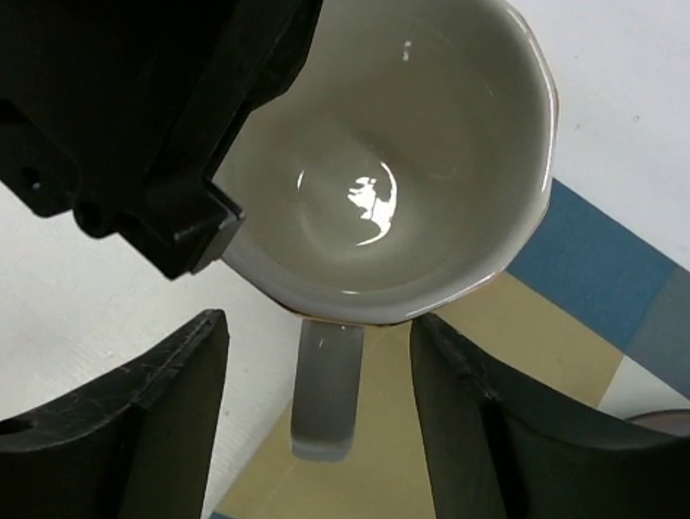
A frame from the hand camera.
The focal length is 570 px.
[INFO] farther from viewpoint the spot at column 260, row 457 vs the spot at column 86, row 412: spot at column 260, row 457
[INFO] point-to-point distance the spot at column 99, row 204–the spot at column 247, row 343 (mm): 257
[INFO] the spot at column 228, row 435 to the spot at column 86, row 412 dist (mm): 242
[INFO] the spot at column 99, row 204 range from camera (mm): 64
[INFO] Euclidean the spot at column 260, row 457–the spot at column 645, row 44 (mm): 339
